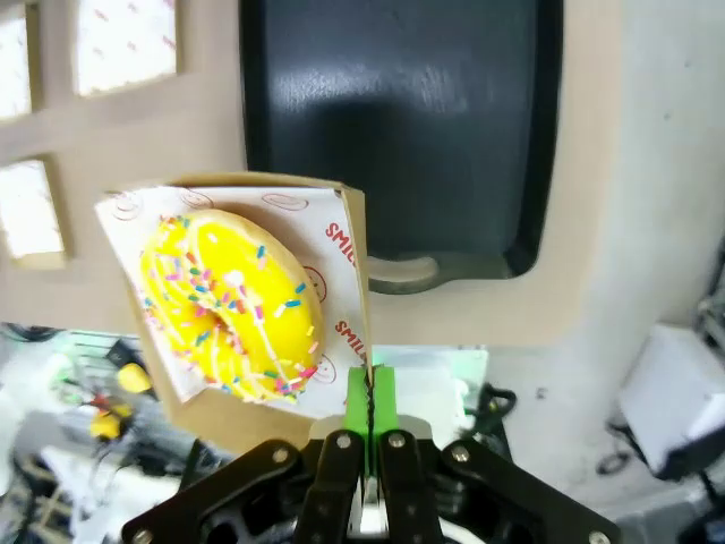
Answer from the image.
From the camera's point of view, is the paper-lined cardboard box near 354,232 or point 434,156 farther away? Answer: point 434,156
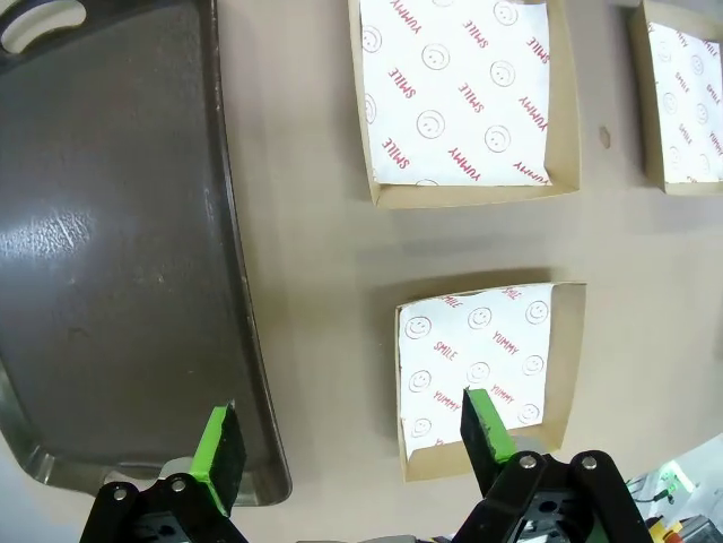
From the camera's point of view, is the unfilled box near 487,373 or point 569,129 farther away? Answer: unfilled box near 487,373
